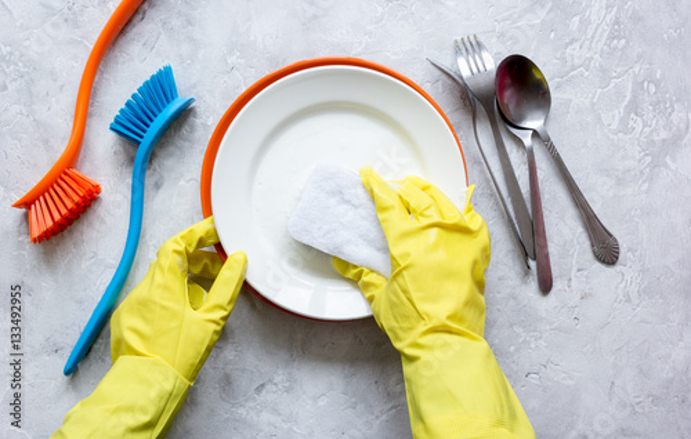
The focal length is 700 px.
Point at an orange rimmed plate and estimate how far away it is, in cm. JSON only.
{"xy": [290, 152], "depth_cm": 56.7}
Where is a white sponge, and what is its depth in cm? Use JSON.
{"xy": [340, 220], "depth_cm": 54.4}
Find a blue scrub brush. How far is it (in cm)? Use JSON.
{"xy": [147, 135], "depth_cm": 57.0}
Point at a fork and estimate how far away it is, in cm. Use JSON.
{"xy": [485, 95], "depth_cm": 58.7}
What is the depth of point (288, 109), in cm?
55.8
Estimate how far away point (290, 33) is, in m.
0.593
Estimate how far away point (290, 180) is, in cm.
56.7
